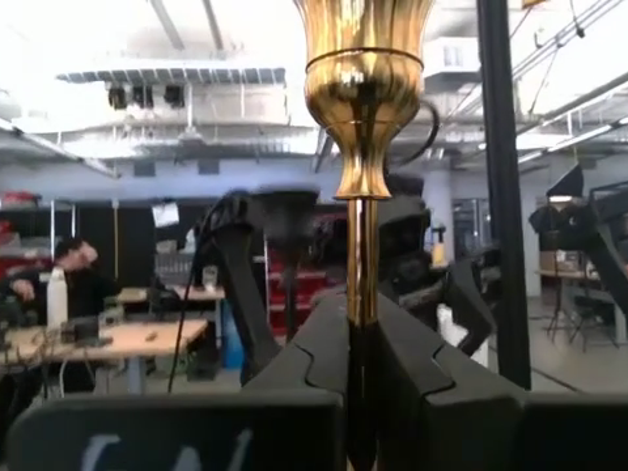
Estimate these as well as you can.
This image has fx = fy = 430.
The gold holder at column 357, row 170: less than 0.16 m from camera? Yes.
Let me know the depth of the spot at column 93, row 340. 1.87 m.
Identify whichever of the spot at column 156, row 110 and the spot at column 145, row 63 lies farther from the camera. The spot at column 156, row 110.
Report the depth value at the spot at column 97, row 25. 3.44 m.
